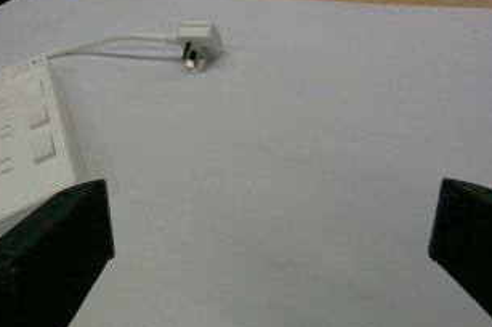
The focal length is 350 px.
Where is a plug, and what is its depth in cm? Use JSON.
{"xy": [197, 36], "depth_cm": 30.5}
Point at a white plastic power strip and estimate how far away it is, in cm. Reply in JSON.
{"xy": [13, 156], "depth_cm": 23.8}
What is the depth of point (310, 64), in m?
0.30
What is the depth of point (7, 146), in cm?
24.8
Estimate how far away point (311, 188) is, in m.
0.21
